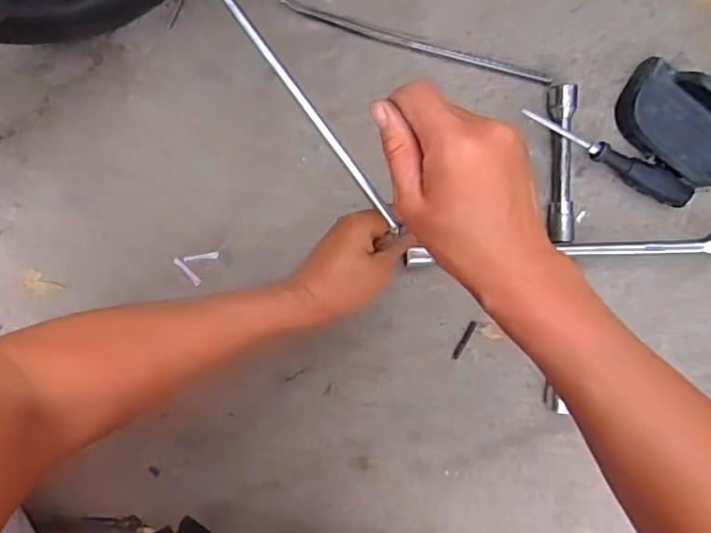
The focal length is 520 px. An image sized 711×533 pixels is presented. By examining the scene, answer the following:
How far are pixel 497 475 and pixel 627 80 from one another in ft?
1.506

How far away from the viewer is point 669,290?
2.076ft

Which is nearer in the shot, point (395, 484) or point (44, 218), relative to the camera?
point (44, 218)

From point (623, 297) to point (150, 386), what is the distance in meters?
0.521

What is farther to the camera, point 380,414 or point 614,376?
point 380,414

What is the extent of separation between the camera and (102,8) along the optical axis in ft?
1.609

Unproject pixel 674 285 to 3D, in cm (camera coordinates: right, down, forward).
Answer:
(34.5, 2.0, 63.2)

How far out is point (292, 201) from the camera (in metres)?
0.571

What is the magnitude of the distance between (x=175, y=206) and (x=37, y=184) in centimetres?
15.5

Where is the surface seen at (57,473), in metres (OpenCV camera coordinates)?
(-0.342, 0.237, 0.560)

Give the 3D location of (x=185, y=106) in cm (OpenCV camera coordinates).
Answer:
(-19.0, -17.6, 54.5)

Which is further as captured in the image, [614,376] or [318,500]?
[318,500]

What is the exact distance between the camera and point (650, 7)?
0.602 metres

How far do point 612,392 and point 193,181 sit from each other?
17.25 inches

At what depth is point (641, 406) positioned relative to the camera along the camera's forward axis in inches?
11.61

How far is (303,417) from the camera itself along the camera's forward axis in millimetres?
590

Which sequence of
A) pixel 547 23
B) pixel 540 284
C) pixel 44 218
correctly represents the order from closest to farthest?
pixel 540 284 < pixel 44 218 < pixel 547 23

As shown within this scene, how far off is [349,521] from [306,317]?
0.329 metres

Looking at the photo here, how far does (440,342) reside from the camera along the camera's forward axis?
60.5 cm

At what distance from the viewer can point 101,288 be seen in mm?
550

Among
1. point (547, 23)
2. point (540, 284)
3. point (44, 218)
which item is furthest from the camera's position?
point (547, 23)

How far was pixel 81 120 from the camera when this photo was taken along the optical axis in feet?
1.753

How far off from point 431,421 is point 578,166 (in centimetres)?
32.6
